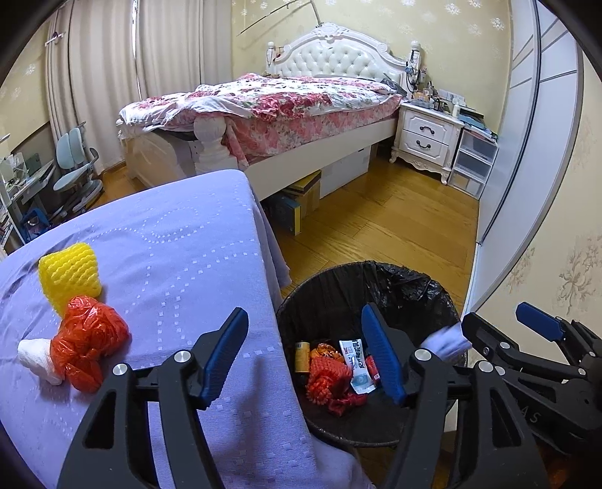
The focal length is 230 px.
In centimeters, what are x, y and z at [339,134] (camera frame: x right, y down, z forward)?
(18.8, -60.4, 105.5)

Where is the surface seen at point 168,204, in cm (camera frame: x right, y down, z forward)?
(-16.7, -6.0, 24.8)

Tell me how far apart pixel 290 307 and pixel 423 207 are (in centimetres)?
133.1

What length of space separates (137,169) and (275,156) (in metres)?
1.50

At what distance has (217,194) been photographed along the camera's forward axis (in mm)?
253

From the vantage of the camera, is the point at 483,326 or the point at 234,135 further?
the point at 234,135

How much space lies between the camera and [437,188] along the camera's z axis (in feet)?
4.96

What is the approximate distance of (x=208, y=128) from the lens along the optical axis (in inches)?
20.26

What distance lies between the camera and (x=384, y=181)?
4.986ft

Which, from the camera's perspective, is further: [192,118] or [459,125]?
[459,125]

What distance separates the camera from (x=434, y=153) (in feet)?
4.83

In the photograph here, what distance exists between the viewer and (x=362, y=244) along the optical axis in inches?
41.77

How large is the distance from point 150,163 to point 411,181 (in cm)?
181.2

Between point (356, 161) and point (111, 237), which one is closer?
point (111, 237)

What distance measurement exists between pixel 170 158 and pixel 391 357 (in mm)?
1024

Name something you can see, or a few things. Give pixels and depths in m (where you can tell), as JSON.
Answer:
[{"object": "table", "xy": [181, 245], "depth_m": 0.195}, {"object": "red bag", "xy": [88, 348]}]

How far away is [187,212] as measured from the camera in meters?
0.23

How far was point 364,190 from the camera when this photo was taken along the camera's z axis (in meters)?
1.42
